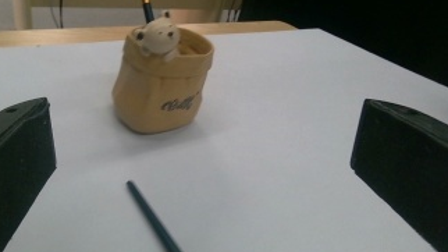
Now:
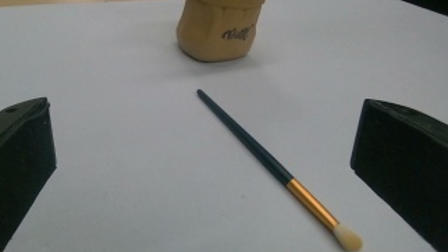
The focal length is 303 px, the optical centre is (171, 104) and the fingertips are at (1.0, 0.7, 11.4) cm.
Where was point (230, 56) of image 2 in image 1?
[172, 126]
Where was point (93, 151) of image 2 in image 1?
out of view
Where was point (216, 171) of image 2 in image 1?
out of view
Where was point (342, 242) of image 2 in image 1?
out of view
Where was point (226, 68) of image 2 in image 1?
[167, 142]
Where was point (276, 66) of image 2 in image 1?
[224, 134]
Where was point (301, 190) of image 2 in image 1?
out of view
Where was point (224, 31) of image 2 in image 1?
[164, 102]
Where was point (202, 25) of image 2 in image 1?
[139, 95]
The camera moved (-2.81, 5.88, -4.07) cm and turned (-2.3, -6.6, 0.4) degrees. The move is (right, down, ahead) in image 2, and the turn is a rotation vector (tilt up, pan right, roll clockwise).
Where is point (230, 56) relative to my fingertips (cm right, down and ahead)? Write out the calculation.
In image 1: (172, 126)
Lens distortion: small
Corrected for the turn = (172, 126) rotated by (2.3, 6.6, -0.4) degrees = (207, 114)
Shift in y = 114 − 56 = 58 px
Pixels from centre = 114 − 104 = 10 px
Depth = (focal length × move down − pixels from centre × move ahead) / shift = (303 × 5.88 − 10 × (-4.07)) / 58 = (1781.64 − (-40.7)) / 58 = 1822.34 / 58 = 31.4 cm
Right of the camera = (x − centre x) × depth / focal length = (230 − 171) × 31.4 / 303 = 6.1 cm
Down from the camera = (y − centre y) × depth / focal length = (56 − 104) × 31.4 / 303 = -5.0 cm
From the fingertips = (right, down, depth) − fingertips = (6.1, -5.0, 31.4) − (1.0, 0.7, 11.4) = (5.1, -5.7, 20.0) cm
If I closed now, would that point be between the fingertips? no
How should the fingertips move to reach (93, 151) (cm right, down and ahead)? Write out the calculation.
In image 1: out of view, so can't triangulate
Estimated depth ≈ 20.0 cm
Right of the camera = (x − centre x) × depth / focal length = (93 − 171) × 20.0 / 303 = -5.1 cm
Down from the camera = (y − centre y) × depth / focal length = (151 − 104) × 20.0 / 303 = 3.1 cm
From the fingertips = (right, down, depth) − fingertips = (-5.1, 3.1, 20.0) − (1.0, 0.7, 11.4) = (-6.1, 2.4, 8.6) cm
If I closed now, would that point be between the fingertips? no
